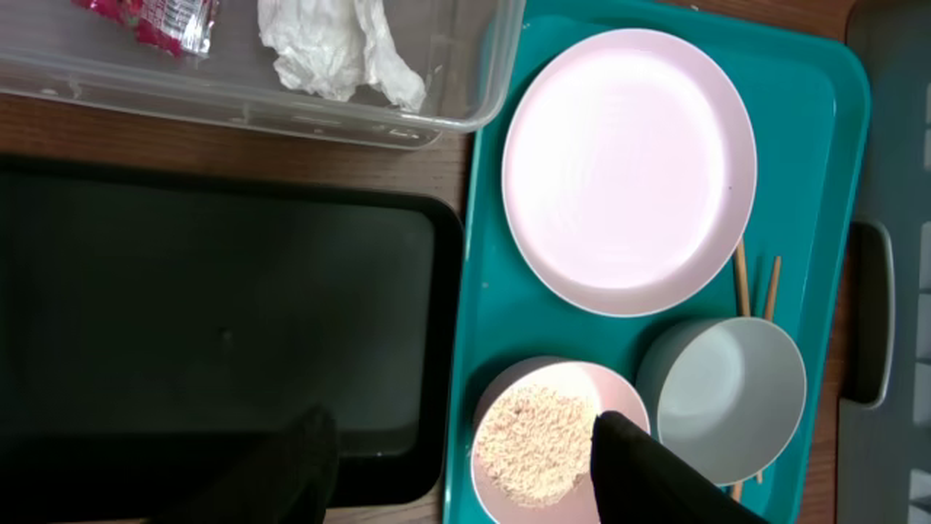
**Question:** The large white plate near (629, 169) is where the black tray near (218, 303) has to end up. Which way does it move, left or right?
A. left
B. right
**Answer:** B. right

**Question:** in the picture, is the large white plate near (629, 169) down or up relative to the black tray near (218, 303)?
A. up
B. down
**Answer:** A. up

